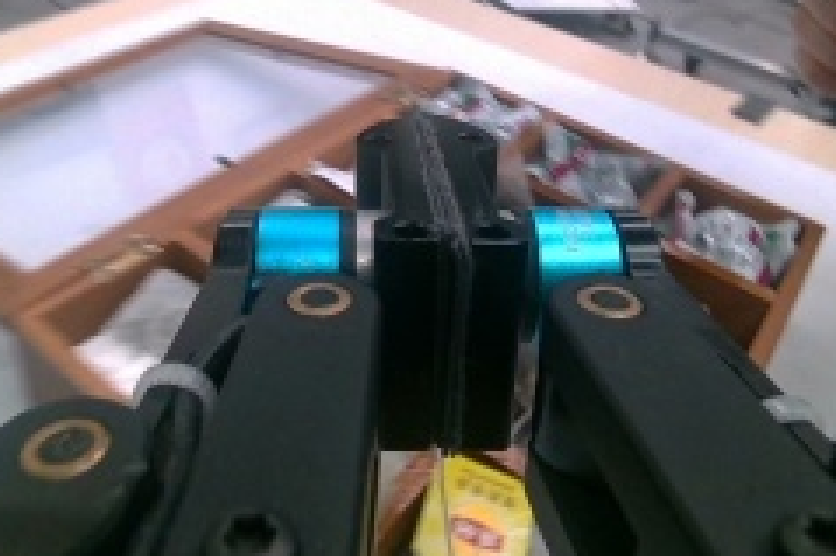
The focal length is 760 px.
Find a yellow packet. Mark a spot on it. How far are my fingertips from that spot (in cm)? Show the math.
Where the fingertips would meet: pixel (423, 216), depth: about 11.2 cm
Yellow packet: pixel (473, 508), depth: about 19.9 cm
Ahead = object depth - fingertip depth = 19.9 - 11.2 = 8.7 cm
Right of the fingertips: about 2.2 cm
Down from the fingertips: about 8.2 cm
Total distance = sqrt(ahead^2 + right^2 + down^2) = sqrt(8.7^2 + 2.2^2 + 8.2^2) = 12.2 cm
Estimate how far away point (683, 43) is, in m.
2.165
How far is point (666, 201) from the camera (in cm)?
32.9
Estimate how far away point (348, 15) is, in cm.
59.3
